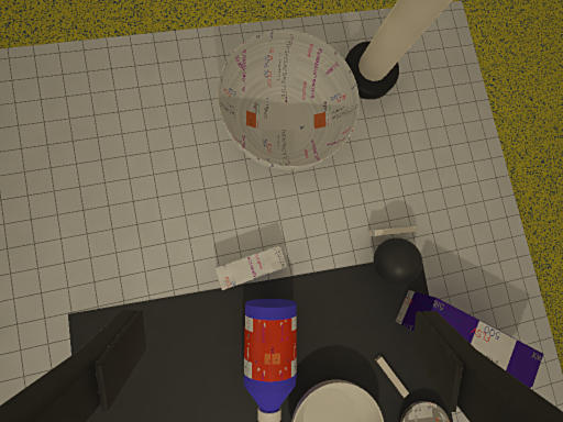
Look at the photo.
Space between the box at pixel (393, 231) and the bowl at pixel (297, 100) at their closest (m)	0.128
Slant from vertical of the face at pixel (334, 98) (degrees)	34
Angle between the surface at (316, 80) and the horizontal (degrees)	49
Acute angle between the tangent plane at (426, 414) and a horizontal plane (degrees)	0
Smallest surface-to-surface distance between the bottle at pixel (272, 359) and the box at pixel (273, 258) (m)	0.026
